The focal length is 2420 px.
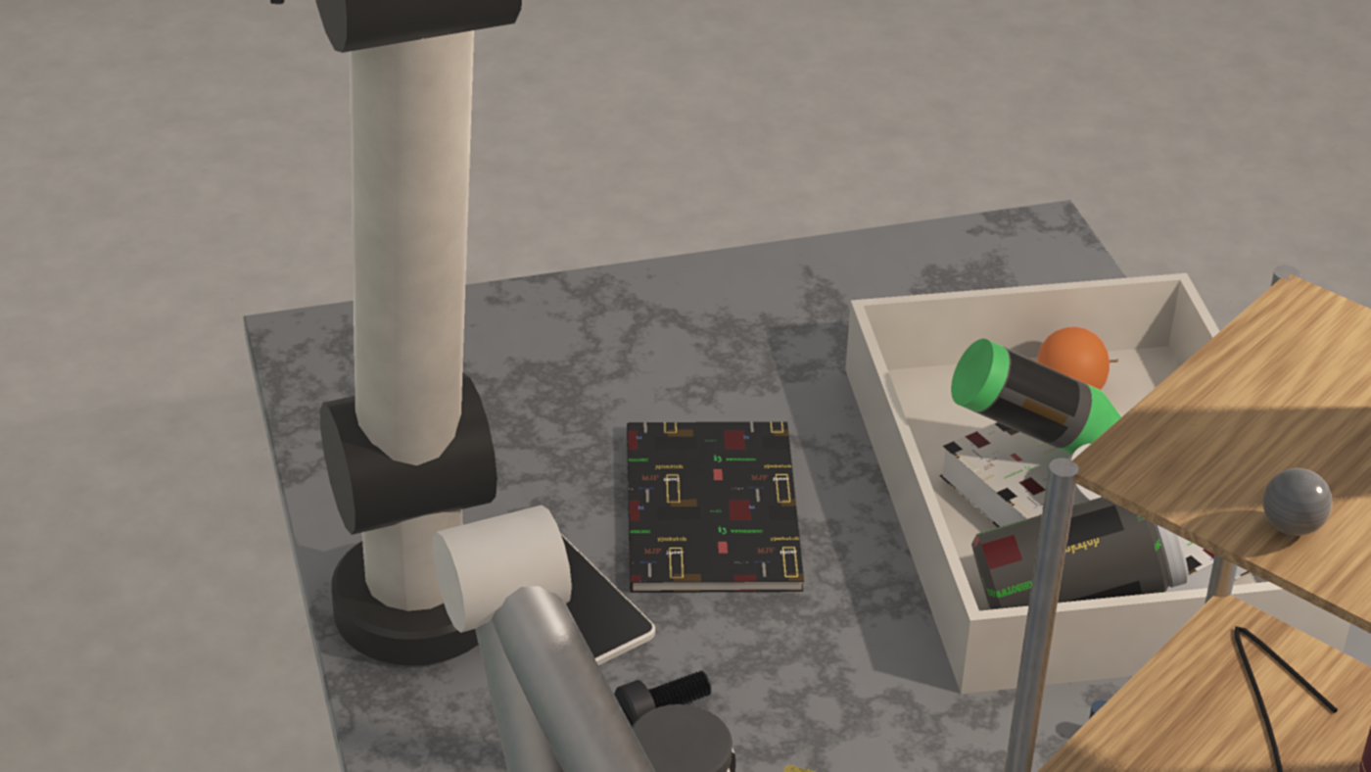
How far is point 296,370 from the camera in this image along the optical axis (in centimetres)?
209.7

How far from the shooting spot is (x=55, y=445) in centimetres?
323.6

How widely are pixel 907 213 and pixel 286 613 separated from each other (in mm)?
1236

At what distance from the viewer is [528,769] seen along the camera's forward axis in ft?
4.654

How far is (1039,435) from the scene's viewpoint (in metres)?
1.914

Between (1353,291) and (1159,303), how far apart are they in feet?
5.167

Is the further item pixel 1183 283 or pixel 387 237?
pixel 1183 283

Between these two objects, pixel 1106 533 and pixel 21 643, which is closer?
pixel 1106 533

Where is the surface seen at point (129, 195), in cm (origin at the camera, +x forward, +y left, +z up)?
(371.3, 85.2, 29.2)

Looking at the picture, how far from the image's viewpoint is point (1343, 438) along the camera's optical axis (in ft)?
4.142

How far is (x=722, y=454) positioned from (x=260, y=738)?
1036 mm

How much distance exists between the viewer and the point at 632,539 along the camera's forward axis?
6.286 ft

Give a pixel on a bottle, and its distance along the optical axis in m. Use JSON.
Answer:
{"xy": [1030, 397], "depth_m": 1.888}

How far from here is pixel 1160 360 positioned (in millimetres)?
2131

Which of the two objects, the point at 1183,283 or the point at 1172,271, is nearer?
the point at 1183,283

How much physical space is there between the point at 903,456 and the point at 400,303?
501 millimetres

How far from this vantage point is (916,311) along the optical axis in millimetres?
2077

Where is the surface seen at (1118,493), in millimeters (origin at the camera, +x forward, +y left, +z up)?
(1224, -219, -54)

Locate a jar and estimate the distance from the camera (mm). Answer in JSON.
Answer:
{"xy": [1093, 557], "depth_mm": 1785}
